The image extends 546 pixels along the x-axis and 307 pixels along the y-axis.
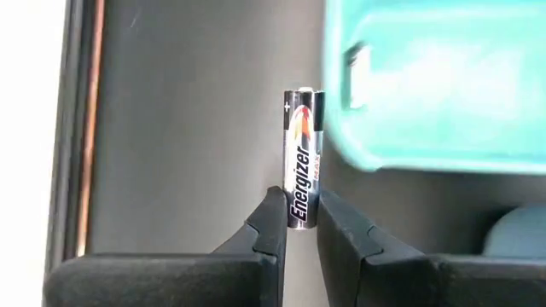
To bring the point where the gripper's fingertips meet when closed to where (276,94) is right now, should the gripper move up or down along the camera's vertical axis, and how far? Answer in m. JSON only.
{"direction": "up", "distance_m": 0.074}

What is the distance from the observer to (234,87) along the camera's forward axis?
25.3cm

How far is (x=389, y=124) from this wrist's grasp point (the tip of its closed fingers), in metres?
0.152

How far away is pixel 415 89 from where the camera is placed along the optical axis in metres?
0.227

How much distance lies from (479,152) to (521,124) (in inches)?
1.52

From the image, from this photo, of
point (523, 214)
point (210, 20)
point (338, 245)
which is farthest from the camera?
point (210, 20)

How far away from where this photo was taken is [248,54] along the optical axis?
251 millimetres

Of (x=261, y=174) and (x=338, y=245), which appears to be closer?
(x=338, y=245)

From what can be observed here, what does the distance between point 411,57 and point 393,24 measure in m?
0.032

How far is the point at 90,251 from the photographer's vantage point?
27.1 cm

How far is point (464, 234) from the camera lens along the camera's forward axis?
0.221 metres

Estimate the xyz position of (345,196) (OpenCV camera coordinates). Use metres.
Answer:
(0.060, 0.034, 0.236)

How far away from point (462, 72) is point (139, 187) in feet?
0.991

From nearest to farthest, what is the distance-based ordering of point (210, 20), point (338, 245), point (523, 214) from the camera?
point (338, 245) < point (523, 214) < point (210, 20)

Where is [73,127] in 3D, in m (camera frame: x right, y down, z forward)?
(-0.195, -0.028, 0.264)

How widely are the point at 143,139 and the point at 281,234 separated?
0.236 meters

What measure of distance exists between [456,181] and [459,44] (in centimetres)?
11.1

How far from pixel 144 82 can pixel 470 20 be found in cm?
29.1

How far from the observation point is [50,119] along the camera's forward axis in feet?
0.848

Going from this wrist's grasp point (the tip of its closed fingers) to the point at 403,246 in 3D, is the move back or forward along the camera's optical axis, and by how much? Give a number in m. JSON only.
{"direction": "back", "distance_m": 0.045}

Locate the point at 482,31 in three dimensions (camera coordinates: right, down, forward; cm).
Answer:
(16.7, -10.0, 22.0)

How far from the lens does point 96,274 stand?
0.035 meters

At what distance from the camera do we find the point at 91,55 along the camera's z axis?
0.893 ft

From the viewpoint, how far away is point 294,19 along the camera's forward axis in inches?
9.66

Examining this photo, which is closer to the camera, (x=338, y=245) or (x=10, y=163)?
(x=338, y=245)

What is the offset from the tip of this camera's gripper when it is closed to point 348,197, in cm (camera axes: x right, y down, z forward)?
(5.2, 1.6, 12.6)
